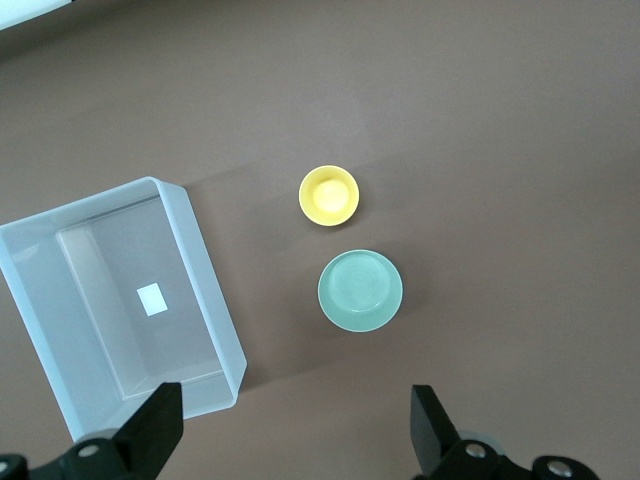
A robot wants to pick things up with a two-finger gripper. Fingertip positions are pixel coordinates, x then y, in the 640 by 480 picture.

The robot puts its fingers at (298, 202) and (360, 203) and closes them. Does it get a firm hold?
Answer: Yes

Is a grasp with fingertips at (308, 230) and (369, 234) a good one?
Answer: No

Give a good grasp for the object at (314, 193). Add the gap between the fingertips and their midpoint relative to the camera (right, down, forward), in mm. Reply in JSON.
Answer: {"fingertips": [[312, 167], [330, 228]], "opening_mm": 90, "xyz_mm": [-2, -66, 556]}

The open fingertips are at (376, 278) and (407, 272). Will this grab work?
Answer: Yes

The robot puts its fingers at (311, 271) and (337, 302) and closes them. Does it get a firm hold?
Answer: No

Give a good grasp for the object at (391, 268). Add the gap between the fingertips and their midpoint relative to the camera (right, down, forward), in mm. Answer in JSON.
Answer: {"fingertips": [[381, 285], [406, 280]], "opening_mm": 38, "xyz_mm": [106, 58, 581]}

